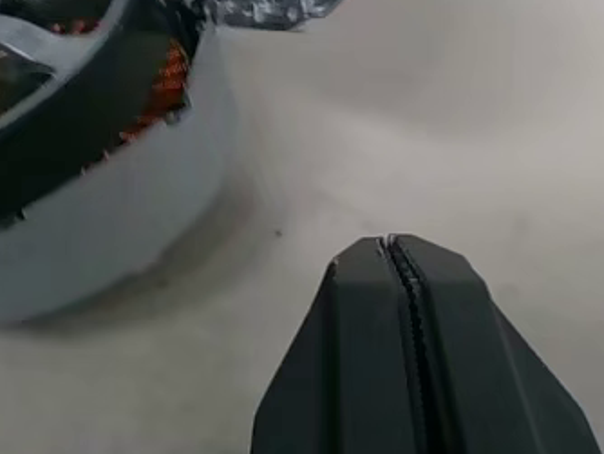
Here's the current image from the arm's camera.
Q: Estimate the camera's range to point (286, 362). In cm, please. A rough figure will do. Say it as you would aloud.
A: Seven centimetres.
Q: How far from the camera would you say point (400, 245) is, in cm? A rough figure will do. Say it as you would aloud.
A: Nine centimetres.
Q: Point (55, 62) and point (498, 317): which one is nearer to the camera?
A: Point (498, 317).
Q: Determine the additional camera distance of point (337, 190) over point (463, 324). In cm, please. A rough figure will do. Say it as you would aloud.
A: Nine centimetres.
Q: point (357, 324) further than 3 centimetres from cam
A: Yes.
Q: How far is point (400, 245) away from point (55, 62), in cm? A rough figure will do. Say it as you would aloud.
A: Seven centimetres.
